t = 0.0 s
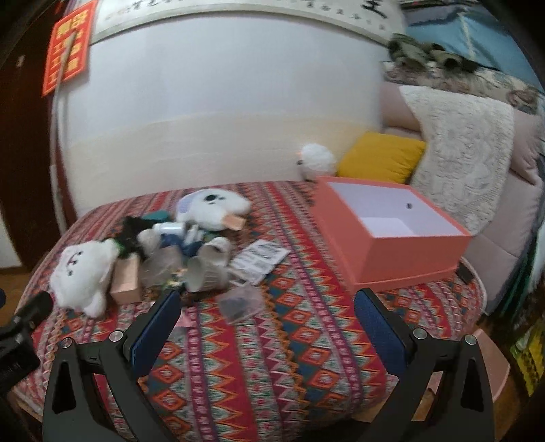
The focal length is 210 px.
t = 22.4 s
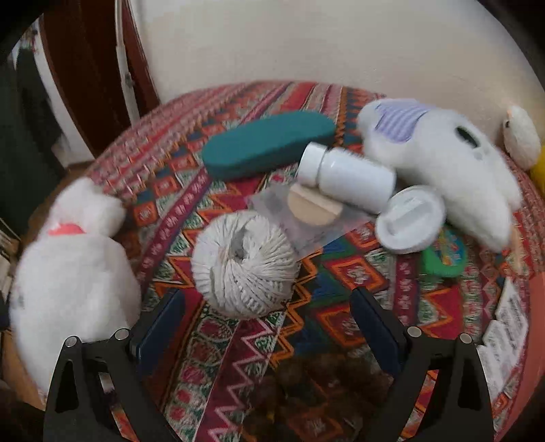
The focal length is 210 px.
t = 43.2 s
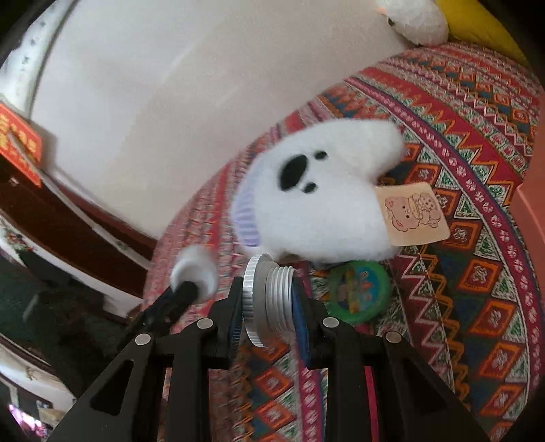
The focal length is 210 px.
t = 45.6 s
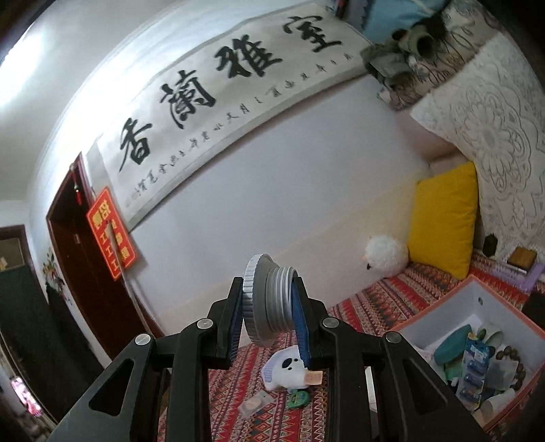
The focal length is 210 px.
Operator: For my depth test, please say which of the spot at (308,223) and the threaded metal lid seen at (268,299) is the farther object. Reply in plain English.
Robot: The spot at (308,223) is deeper.
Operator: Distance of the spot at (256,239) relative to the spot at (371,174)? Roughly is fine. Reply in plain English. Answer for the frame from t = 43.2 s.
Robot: Just about 115 millimeters.
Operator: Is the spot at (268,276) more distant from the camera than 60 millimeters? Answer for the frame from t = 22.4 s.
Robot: yes
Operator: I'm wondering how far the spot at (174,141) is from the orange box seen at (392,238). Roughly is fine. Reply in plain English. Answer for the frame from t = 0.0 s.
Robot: Best guess: 848 millimeters.
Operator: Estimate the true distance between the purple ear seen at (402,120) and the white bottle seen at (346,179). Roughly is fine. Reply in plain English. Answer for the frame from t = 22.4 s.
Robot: ~93 millimeters
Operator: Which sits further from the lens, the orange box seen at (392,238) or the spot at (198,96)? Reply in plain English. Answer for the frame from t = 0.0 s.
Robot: Probably the spot at (198,96).
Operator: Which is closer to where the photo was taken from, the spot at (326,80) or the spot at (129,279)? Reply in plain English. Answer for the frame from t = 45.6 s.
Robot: That would be the spot at (326,80).
